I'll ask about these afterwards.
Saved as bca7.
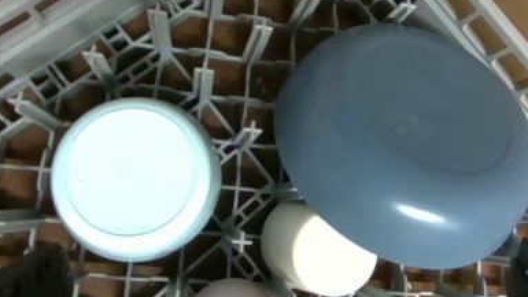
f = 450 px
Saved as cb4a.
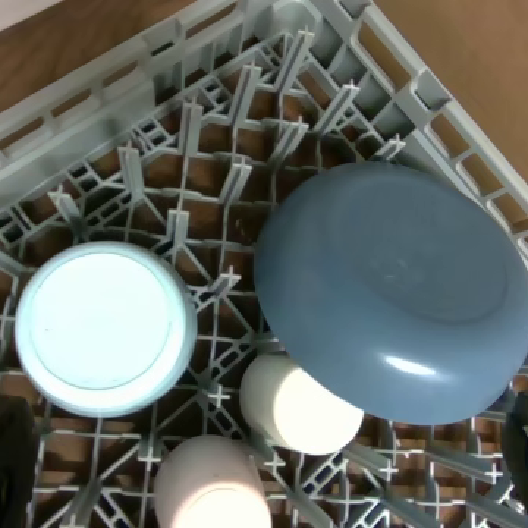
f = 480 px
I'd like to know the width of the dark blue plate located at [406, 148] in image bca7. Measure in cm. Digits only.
18.1

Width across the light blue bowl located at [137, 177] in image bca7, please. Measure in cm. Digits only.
10.2

